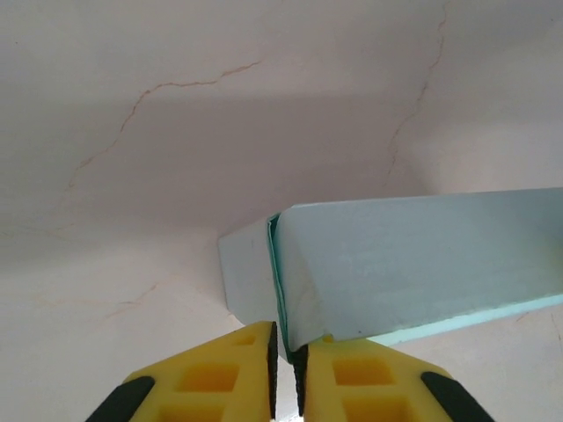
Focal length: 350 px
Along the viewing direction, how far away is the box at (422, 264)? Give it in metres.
Roughly 0.092 metres.

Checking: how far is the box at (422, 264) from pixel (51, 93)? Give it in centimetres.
Roughly 18.8 centimetres.

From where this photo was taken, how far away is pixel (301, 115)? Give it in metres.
Roughly 0.214 metres.

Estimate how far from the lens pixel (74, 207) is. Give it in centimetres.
Roughly 16.9 centimetres.

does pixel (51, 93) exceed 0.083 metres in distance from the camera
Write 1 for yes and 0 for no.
1

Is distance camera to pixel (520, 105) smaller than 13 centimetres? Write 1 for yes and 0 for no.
0

